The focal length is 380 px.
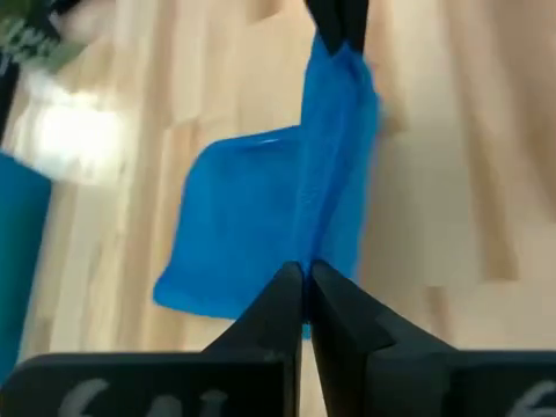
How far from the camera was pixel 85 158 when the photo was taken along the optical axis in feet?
1.409

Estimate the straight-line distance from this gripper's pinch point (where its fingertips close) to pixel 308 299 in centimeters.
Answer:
2.0

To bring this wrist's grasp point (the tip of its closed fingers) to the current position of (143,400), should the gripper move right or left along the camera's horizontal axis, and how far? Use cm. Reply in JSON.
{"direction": "left", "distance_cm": 2.0}

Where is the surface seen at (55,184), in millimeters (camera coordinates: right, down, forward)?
(-271, -29, 446)

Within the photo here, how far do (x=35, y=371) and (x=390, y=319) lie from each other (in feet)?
0.184

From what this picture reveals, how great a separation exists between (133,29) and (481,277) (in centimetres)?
46.9

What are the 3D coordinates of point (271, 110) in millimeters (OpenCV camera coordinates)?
(-5, -80, 307)

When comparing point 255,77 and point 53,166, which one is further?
point 53,166

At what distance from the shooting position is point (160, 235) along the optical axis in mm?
328

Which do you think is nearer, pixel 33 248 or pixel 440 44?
pixel 440 44

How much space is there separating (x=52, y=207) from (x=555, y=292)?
47.4 centimetres

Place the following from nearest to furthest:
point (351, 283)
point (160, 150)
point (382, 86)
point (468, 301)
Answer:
point (351, 283) < point (468, 301) < point (382, 86) < point (160, 150)

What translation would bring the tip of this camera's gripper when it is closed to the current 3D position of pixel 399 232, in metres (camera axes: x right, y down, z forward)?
(0.068, -0.006, 0.125)

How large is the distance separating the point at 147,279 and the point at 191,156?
115 mm

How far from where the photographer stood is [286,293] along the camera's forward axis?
0.081 metres

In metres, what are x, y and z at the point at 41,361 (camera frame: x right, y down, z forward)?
(-0.022, 0.014, 0.034)

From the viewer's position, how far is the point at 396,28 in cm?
27.3

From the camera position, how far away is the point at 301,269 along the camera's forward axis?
3.91 inches

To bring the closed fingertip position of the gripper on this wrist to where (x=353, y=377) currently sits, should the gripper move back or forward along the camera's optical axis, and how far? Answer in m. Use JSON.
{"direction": "back", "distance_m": 0.046}

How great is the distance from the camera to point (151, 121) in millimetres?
386

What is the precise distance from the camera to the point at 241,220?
0.288 metres

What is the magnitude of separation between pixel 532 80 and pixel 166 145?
0.293m

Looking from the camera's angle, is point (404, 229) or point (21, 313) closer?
point (404, 229)

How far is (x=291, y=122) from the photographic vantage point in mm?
293

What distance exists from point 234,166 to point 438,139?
153 millimetres

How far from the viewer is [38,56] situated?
532 millimetres

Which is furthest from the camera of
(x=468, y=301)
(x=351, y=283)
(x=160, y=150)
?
(x=160, y=150)
